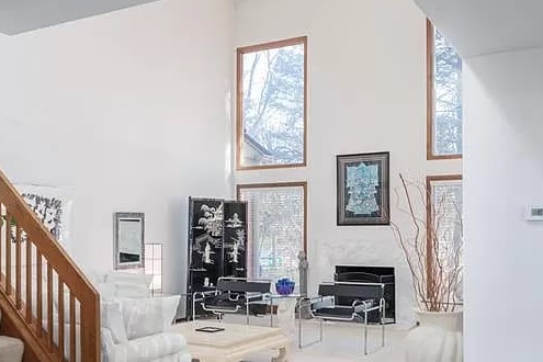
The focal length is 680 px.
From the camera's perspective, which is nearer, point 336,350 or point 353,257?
point 336,350

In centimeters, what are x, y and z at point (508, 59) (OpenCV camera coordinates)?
(146, -74, 442)

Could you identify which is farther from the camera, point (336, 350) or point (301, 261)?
point (301, 261)

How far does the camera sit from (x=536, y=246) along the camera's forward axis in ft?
14.0

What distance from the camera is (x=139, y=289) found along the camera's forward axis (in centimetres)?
574

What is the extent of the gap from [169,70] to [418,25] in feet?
11.9

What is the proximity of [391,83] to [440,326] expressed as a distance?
5965 mm

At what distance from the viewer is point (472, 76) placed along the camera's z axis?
14.8 ft

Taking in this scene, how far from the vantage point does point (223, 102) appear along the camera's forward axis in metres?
11.2

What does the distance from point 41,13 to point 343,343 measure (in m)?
5.59

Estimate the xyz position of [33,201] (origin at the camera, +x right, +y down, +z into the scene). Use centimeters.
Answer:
(-263, 22, 729)

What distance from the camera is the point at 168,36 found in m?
9.92

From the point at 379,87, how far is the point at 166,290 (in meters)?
4.33

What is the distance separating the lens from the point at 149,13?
9.58 metres

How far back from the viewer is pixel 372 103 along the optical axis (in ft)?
33.9

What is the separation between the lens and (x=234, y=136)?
11.4 metres

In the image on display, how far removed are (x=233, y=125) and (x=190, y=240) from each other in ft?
8.07

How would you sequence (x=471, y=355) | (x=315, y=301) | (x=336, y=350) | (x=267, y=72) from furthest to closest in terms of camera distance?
(x=267, y=72), (x=315, y=301), (x=336, y=350), (x=471, y=355)

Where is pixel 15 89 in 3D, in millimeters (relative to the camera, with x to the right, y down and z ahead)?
(-2763, -988, 7203)

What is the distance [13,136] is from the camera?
712cm

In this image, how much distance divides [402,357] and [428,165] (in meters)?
3.55

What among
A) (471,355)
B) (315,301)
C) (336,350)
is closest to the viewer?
(471,355)

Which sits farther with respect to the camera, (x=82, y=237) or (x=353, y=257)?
(x=353, y=257)
